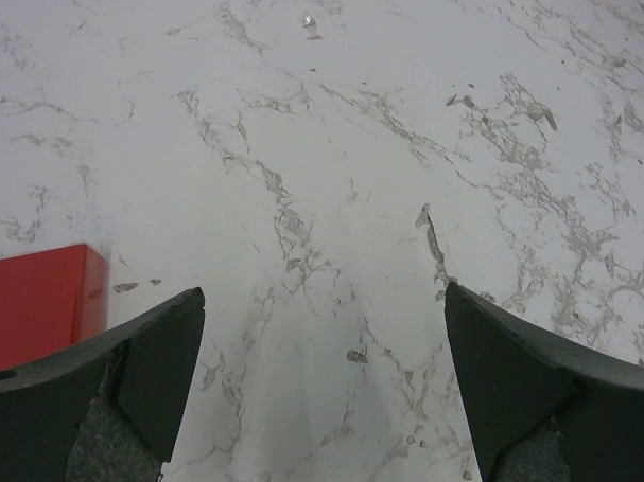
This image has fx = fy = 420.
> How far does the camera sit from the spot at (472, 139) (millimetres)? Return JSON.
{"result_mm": 281}
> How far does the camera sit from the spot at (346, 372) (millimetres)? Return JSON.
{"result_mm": 204}
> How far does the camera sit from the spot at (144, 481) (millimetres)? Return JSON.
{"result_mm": 100}
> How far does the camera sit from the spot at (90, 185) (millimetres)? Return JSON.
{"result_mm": 256}
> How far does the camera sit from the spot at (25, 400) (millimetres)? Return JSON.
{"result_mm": 63}
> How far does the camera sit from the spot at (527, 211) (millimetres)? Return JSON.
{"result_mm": 253}
